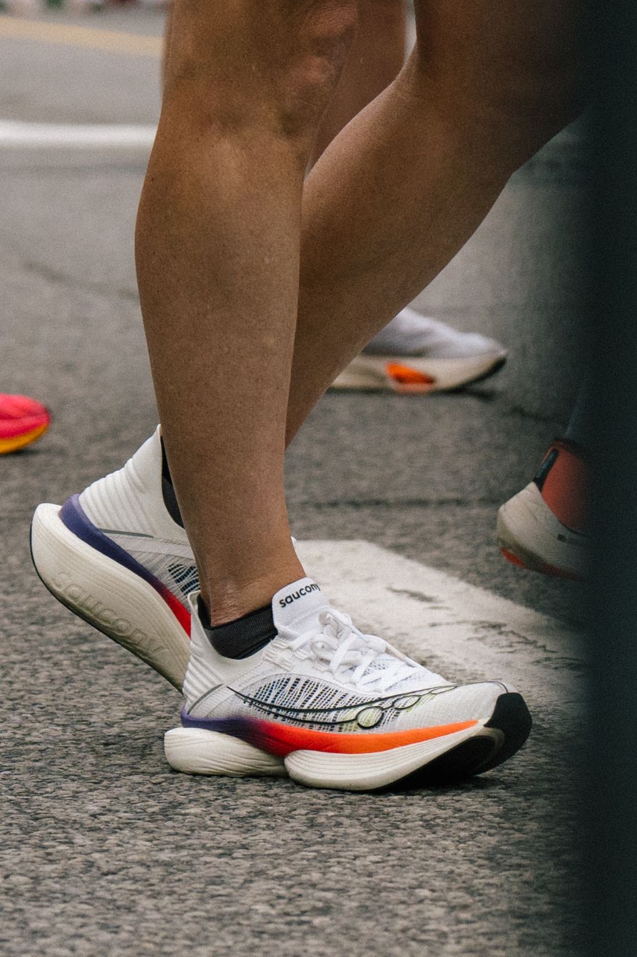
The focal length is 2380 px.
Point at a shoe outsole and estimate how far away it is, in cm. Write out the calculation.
Location: (363, 767)
Edge pixels: (171, 764), (521, 747)
Apparent span = √((521 − 171)² + (764 − 747)²) = 350 px
Physical span ≈ 24.4 cm
Distance from the camera = focal length × physical span ÷ apparent span = 2380 × 24.4 ÷ 350 = 165.9 cm
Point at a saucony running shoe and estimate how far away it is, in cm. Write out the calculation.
Location: (335, 707)
Edge pixels: (185, 690), (530, 727)
Apparent span = √((530 − 185)² + (727 − 690)²) = 347 px
Physical span ≈ 24.6 cm
Distance from the camera = focal length × physical span ÷ apparent span = 2380 × 24.6 ÷ 347 = 168.7 cm
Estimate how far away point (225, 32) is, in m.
1.57
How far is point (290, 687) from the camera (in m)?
1.69
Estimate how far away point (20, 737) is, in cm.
177.0
